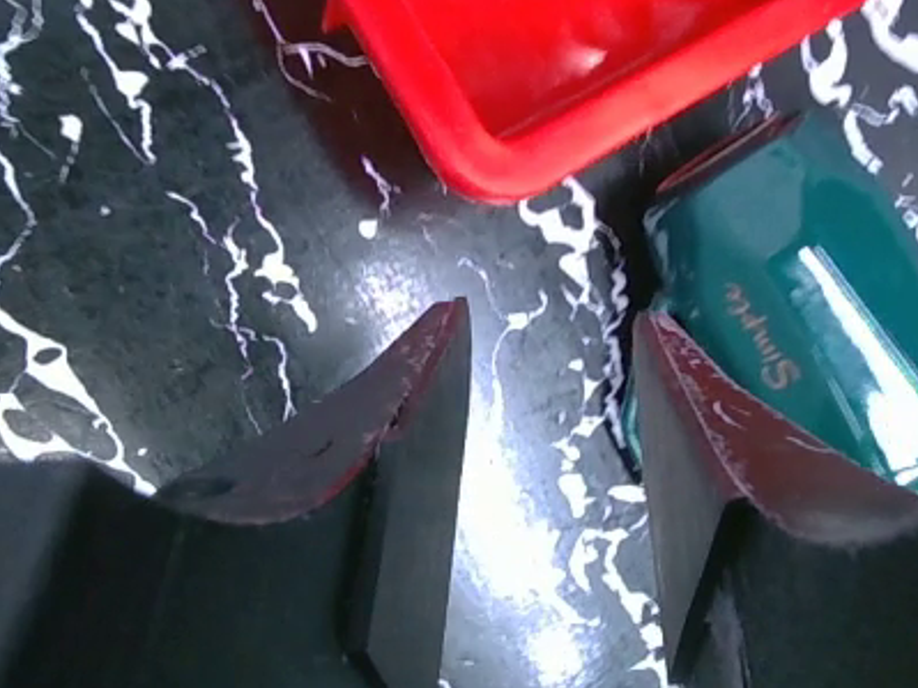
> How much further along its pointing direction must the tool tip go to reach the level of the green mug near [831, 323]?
Approx. 0.060 m
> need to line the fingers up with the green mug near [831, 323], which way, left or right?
Right
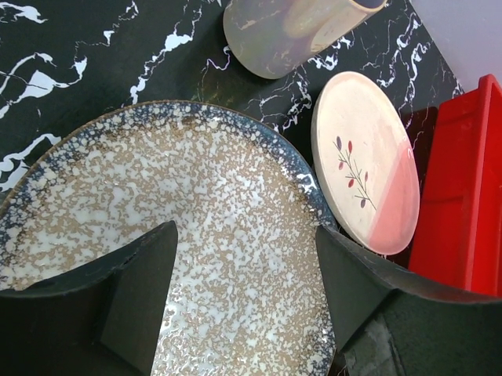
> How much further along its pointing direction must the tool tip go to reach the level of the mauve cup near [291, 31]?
Approx. 0.161 m
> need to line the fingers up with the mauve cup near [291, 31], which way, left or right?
Right
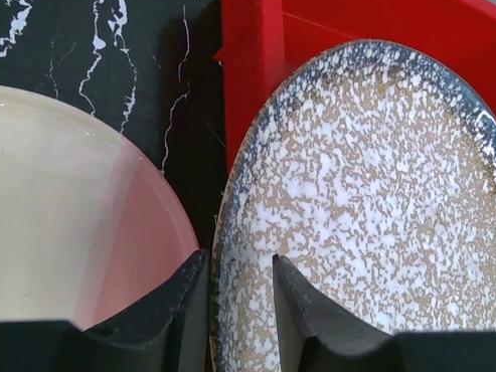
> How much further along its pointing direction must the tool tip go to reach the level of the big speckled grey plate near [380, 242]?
Approx. 0.045 m
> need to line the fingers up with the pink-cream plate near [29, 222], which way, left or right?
Left
